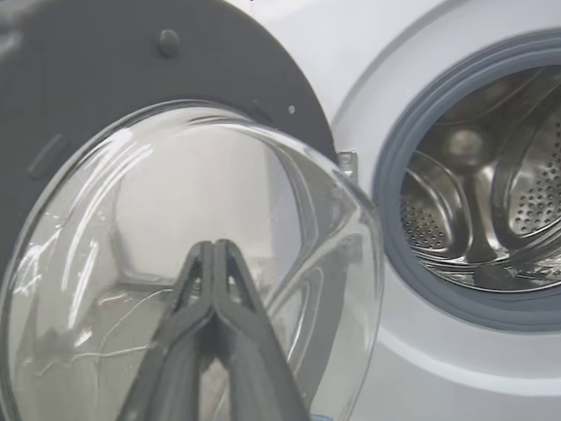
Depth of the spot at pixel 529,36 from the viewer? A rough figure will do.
~44 cm.
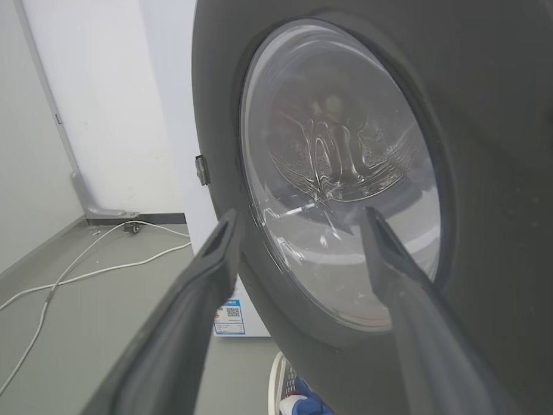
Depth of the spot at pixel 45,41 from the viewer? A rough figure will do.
~101 cm.
